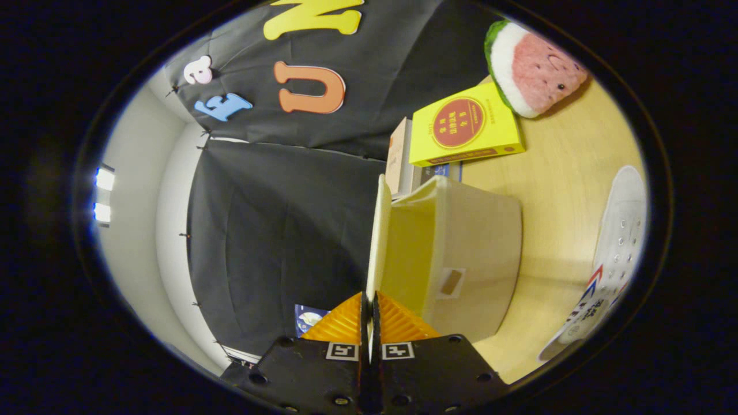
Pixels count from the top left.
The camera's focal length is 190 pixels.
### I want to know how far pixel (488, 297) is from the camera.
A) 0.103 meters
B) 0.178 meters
B

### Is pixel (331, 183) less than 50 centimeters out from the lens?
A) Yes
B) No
B

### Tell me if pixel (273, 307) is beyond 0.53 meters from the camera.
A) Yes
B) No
A

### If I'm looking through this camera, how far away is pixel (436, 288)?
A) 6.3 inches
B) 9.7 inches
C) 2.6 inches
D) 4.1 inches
A

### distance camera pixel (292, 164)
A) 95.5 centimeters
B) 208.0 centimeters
A

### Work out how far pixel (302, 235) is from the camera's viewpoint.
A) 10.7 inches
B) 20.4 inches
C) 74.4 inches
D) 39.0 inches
D

